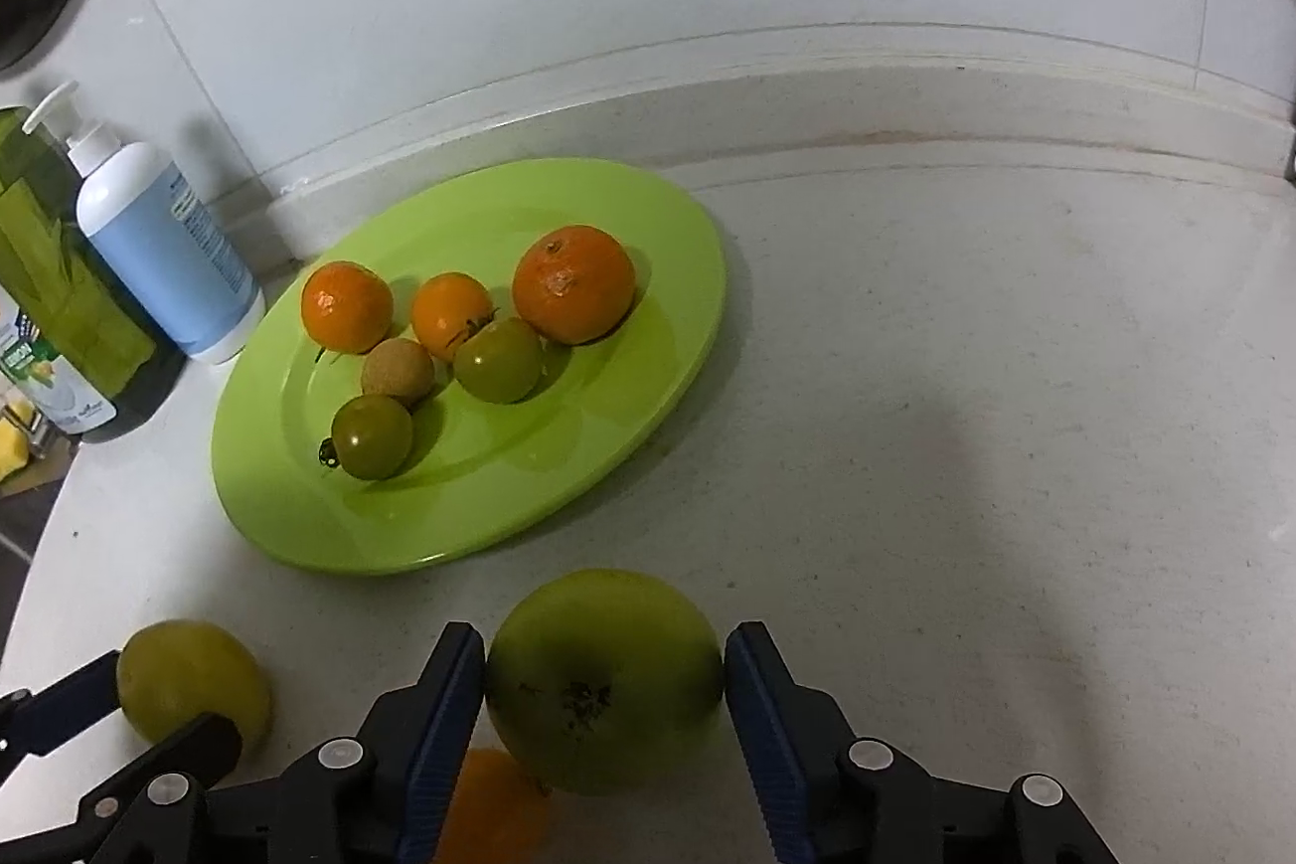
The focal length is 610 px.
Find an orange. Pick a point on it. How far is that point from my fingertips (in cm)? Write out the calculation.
Where the fingertips would meet: at (608, 640), depth: about 12.9 cm
Orange: at (575, 274), depth: about 19.2 cm
Ahead = object depth - fingertip depth = 19.2 - 12.9 = 6.3 cm
Right of the fingertips: about -1.0 cm
Down from the fingertips: about -10.1 cm
Total distance = sqrt(ahead^2 + right^2 + down^2) = sqrt(6.3^2 + (-1.0)^2 + (-10.1)^2) = 11.9 cm
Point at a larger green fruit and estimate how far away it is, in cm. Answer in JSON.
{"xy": [603, 669], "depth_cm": 9.5}
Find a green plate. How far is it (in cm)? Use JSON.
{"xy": [487, 472], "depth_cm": 18.5}
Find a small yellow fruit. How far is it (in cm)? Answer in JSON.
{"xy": [178, 669], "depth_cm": 13.6}
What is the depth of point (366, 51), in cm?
24.0
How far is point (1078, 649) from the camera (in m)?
0.120
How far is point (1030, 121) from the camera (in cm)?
23.3
